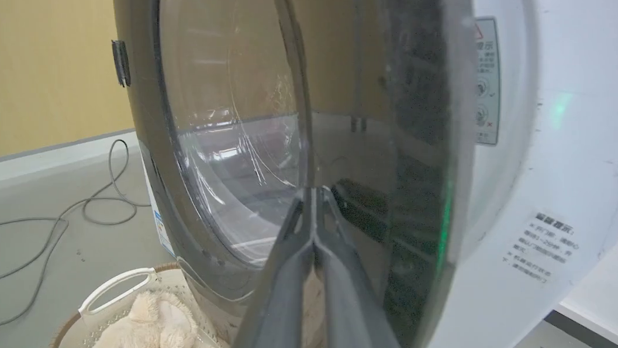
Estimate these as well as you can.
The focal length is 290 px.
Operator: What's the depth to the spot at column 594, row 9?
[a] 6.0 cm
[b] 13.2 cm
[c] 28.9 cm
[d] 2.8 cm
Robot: [b] 13.2 cm
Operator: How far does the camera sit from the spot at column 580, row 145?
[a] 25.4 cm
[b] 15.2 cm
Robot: [b] 15.2 cm
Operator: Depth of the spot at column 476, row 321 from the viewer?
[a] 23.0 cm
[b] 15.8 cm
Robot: [a] 23.0 cm
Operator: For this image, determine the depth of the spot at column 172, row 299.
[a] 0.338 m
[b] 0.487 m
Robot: [b] 0.487 m
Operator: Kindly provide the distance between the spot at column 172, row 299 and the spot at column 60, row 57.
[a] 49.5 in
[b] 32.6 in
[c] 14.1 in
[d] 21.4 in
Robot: [b] 32.6 in
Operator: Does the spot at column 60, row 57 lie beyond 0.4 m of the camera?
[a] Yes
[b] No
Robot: [a] Yes
